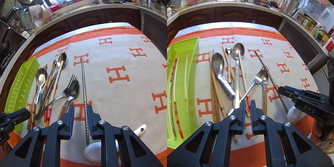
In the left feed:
true distance the steel chopstick at column 84, row 87 to the point at column 98, row 76	1.7 inches.
closer: the point at column 45, row 68 or the point at column 24, row 123	The point at column 24, row 123.
the steel chopstick at column 84, row 87 depth	7.2 inches.
